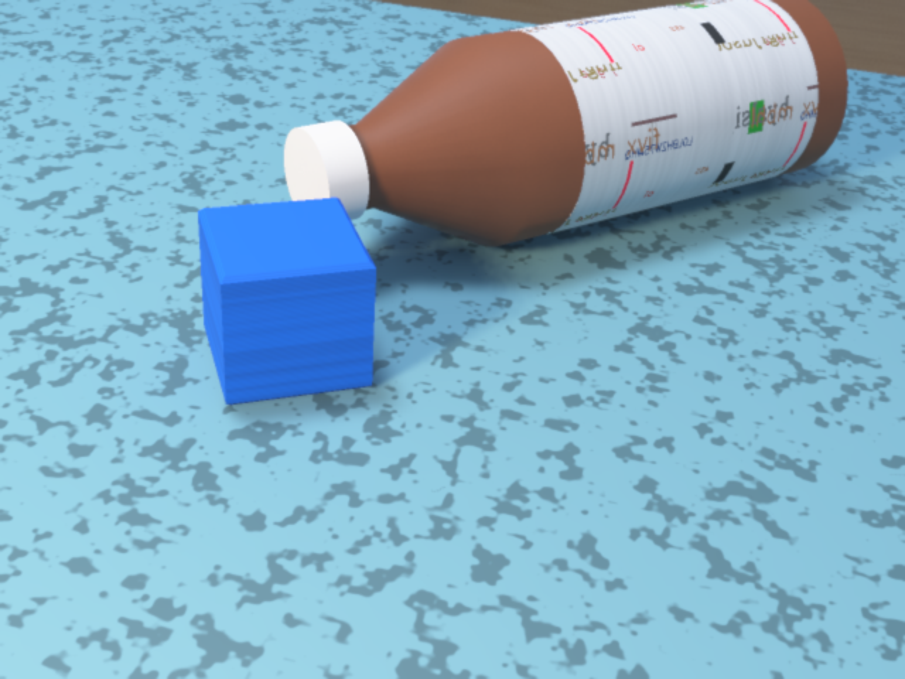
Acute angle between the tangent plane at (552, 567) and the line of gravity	90°
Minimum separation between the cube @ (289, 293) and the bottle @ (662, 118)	9 millimeters
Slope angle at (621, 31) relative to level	10°
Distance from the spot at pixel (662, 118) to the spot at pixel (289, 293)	146 millimeters
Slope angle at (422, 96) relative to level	29°
